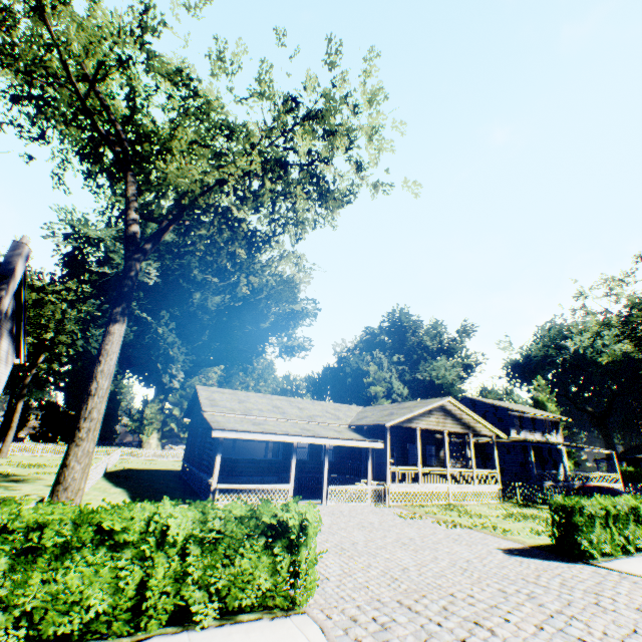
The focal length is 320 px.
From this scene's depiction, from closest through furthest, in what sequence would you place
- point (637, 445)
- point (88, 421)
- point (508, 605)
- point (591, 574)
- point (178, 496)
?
point (508, 605)
point (88, 421)
point (591, 574)
point (178, 496)
point (637, 445)

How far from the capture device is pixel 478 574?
8.78 metres

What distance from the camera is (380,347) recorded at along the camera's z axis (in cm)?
6444

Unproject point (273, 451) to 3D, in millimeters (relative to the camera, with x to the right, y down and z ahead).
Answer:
(-3182, 8742, 21438)

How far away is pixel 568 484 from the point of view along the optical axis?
100 feet

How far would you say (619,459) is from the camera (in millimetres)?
57688

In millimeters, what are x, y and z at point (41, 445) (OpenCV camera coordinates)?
(-30298, 13544, 34812)

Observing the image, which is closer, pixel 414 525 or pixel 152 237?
pixel 152 237

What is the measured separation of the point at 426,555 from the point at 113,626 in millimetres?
8779

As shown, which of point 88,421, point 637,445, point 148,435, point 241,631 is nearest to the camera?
point 241,631

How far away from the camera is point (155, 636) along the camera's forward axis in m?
4.99

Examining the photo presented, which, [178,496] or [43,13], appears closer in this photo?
[43,13]

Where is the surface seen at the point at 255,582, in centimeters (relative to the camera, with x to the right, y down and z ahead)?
(-120, 478, 587)

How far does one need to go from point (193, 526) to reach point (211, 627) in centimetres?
155

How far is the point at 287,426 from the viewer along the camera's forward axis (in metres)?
19.4

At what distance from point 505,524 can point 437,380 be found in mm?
36404

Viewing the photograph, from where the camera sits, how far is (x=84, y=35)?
7.86m

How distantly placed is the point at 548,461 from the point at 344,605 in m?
42.6

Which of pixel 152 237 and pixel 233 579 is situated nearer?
pixel 233 579

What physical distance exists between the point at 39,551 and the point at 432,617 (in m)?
6.91

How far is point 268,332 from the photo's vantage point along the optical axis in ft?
168

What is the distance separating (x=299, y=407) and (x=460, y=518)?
1290 centimetres

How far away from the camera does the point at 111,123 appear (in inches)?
501
